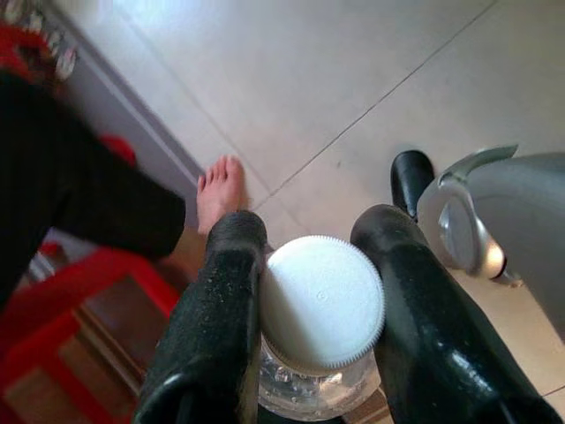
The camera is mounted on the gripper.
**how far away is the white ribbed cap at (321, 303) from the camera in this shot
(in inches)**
Roughly 2.9 in.

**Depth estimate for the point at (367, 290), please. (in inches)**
Roughly 2.9 in.

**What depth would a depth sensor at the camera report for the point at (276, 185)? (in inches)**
Roughly 26.9 in.

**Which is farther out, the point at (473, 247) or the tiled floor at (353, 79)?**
The tiled floor at (353, 79).

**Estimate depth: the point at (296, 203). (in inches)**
Roughly 26.7 in.

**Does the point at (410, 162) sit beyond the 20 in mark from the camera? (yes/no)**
Yes.

